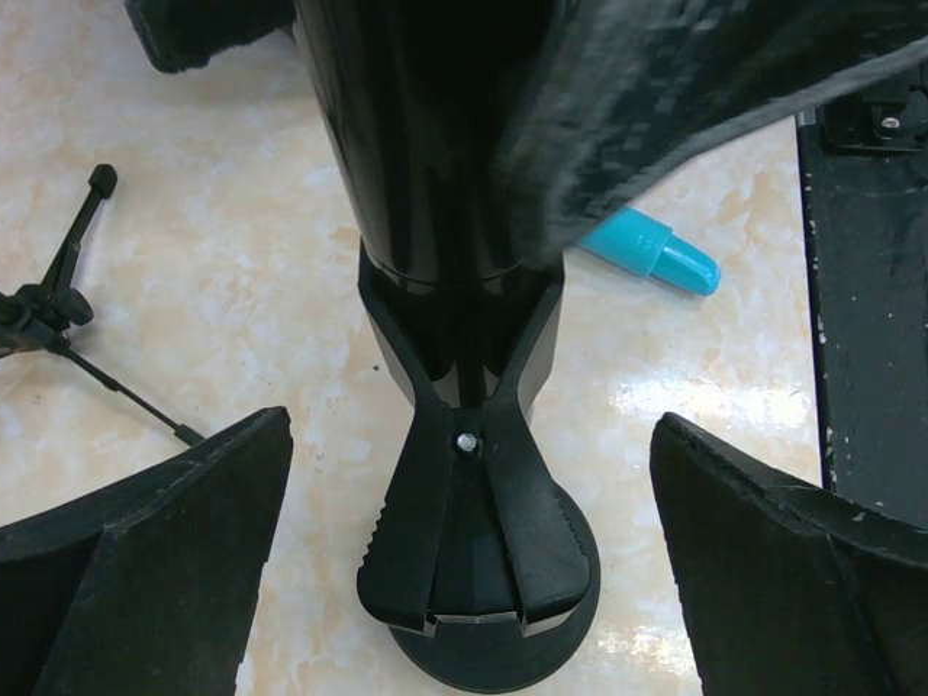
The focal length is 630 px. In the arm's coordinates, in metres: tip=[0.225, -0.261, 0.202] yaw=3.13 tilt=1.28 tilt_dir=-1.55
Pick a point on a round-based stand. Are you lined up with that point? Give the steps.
Round-based stand: at (477, 656)
Spot straight below the gripper: (463, 429)
Offset right in the image ≈ -0.011 m, after correcting for the viewing angle (in raw pixels, the point is right of the landing spot)
Offset up in the image ≈ -0.058 m
Image right, in the arm's axes = (cos(yaw), sin(yaw)) = (cos(3.13), sin(3.13)) = (-1.000, 0.012)
Image up, in the arm's axes = (-sin(yaw), cos(yaw)) = (-0.012, -1.000)
Move = offset right * image right + offset up * image up = -0.011 * (-1.000, 0.012) + (-0.058) * (-0.012, -1.000) = (0.012, 0.058) m
New position = tip + move = (0.225, -0.261) + (0.012, 0.058) = (0.237, -0.203) m
Length of the move = sqrt(0.012^2 + 0.058^2) = 0.059 m
Lined up (within 0.02 m)? 0.059 >= 0.02, so no
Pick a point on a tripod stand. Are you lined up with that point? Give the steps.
Tripod stand: at (32, 318)
Spot straight below the gripper: (463, 429)
Offset right in the image ≈ -0.245 m
Offset up in the image ≈ 0.104 m
Image right, in the arm's axes = (cos(yaw), sin(yaw)) = (cos(3.13), sin(3.13)) = (-1.000, 0.012)
Image up, in the arm's axes = (-sin(yaw), cos(yaw)) = (-0.012, -1.000)
Move = offset right * image right + offset up * image up = -0.245 * (-1.000, 0.012) + 0.104 * (-0.012, -1.000) = (0.244, -0.107) m
New position = tip + move = (0.225, -0.261) + (0.244, -0.107) = (0.469, -0.368) m
Length of the move = sqrt(0.244^2 + (-0.107)^2) = 0.266 m
Lined up (within 0.02 m)? 0.266 >= 0.02, so no
